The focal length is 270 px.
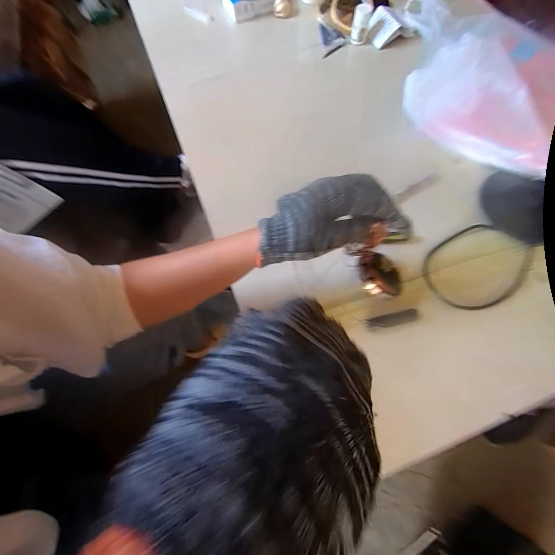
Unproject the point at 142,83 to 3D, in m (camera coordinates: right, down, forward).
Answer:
(-0.692, -0.995, 1.378)

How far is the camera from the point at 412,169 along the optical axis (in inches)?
21.33

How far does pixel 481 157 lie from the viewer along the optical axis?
47.8 centimetres

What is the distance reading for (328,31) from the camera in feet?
2.037

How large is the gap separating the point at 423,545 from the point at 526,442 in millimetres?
367

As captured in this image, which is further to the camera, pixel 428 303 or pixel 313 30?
pixel 313 30

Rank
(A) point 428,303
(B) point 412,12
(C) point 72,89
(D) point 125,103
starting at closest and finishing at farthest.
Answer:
(A) point 428,303 → (B) point 412,12 → (C) point 72,89 → (D) point 125,103

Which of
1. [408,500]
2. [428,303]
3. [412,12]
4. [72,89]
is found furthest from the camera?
[72,89]

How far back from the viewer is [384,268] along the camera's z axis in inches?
15.12

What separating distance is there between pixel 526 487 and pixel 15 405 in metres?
0.969

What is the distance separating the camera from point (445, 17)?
0.575 meters

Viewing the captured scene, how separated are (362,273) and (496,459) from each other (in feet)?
2.321

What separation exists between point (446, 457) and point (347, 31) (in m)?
1.078

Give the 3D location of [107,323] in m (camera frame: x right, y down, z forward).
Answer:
(-0.195, 0.053, 0.307)

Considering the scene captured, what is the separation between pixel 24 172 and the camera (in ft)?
1.664

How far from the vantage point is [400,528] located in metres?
0.665

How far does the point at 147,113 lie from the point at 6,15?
43.0 centimetres

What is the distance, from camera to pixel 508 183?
17.96 inches

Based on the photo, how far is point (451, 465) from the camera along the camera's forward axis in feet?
2.309

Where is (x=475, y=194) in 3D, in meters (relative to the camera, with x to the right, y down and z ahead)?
(0.344, -0.145, 0.469)

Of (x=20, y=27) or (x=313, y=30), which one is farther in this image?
(x=20, y=27)

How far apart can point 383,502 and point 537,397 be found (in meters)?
0.546
